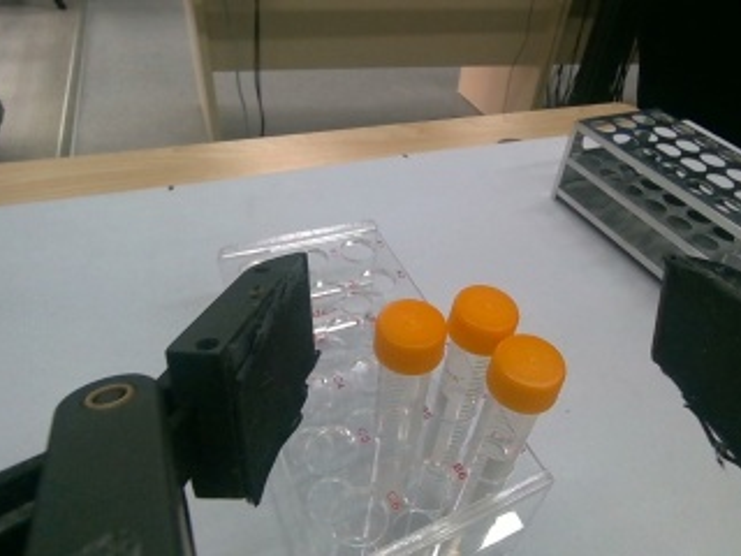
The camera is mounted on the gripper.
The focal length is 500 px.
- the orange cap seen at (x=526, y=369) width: 20 mm
